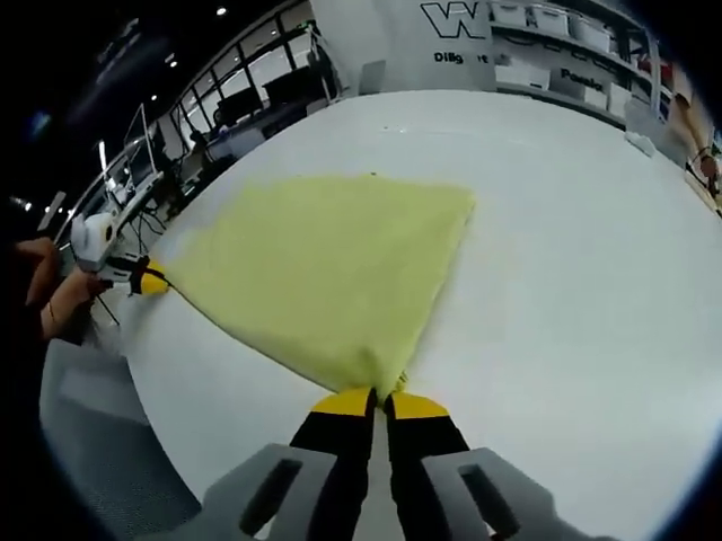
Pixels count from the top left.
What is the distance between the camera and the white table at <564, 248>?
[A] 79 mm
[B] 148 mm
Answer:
B
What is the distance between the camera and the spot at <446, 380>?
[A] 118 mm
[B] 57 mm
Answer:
A
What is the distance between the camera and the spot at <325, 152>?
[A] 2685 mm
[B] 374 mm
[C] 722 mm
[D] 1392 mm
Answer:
B
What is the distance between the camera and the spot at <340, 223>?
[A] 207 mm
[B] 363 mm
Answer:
A
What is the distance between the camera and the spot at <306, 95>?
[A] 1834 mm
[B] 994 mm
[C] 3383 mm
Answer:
A
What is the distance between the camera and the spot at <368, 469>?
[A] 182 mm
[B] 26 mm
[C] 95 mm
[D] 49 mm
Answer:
C
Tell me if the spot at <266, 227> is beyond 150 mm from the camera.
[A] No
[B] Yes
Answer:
B
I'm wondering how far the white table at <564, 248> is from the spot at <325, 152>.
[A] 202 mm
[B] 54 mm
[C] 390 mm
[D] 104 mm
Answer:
C
